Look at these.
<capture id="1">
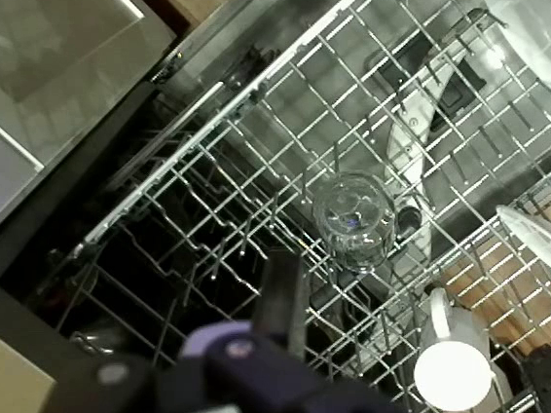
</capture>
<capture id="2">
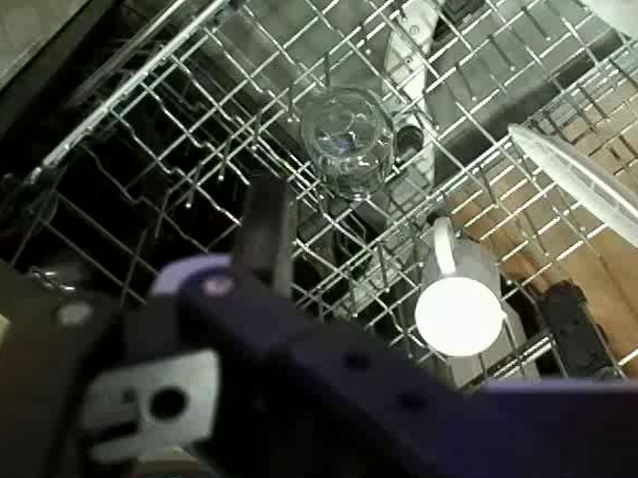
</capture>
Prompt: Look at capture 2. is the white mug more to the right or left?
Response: right

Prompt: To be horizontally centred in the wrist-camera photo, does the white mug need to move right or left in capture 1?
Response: left

